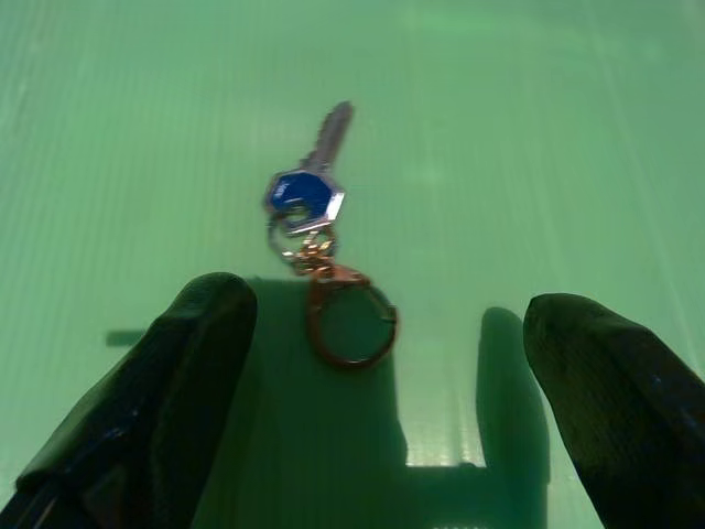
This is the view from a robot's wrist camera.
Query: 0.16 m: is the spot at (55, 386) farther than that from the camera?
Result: nope
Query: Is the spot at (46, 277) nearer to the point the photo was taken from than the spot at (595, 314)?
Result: nope
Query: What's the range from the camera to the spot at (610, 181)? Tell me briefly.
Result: Around 0.144 m.
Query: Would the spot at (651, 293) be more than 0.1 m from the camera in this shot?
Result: yep
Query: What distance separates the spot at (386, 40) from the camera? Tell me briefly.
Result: 0.153 m from the camera.
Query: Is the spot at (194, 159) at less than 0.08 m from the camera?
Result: nope
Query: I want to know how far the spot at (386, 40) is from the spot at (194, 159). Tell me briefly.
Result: Roughly 0.078 m.
